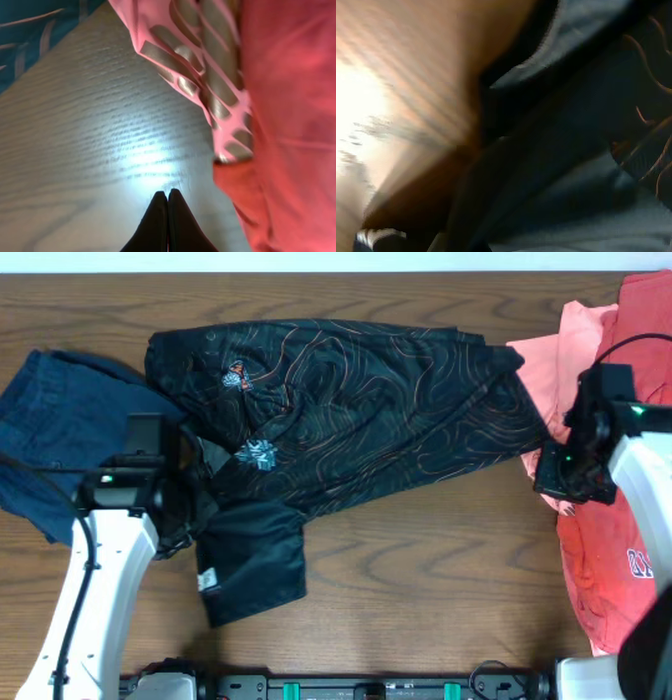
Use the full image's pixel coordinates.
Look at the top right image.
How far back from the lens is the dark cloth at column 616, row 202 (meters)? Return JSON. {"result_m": 0.217}
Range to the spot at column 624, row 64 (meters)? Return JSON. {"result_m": 0.205}
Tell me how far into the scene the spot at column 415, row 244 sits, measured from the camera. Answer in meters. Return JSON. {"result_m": 0.210}
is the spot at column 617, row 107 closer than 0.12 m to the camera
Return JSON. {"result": false}
